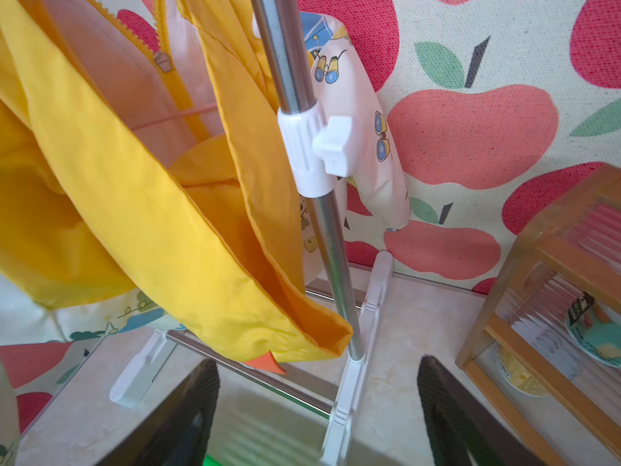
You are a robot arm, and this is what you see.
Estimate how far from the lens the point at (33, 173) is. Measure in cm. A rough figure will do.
It's roughly 14 centimetres from the lens.
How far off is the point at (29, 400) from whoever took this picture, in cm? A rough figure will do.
Somewhere near 54 centimetres.
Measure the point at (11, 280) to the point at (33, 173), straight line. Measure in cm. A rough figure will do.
About 5 centimetres.
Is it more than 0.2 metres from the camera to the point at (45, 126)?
No.
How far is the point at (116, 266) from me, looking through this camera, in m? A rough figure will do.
I'd estimate 0.17 metres.
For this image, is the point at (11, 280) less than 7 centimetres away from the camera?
No.
